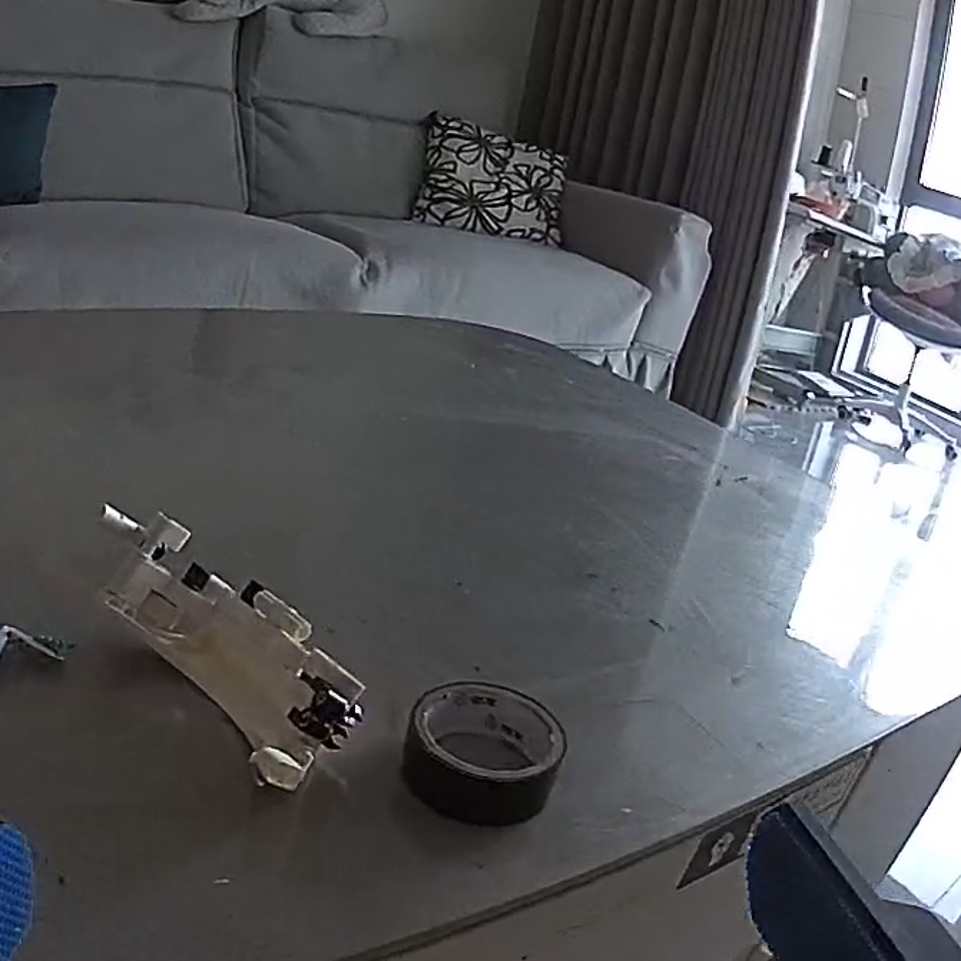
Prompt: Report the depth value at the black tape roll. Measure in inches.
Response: Looks like 10.4 inches.

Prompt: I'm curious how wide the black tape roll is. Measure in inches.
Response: I'd say 1.8 inches.

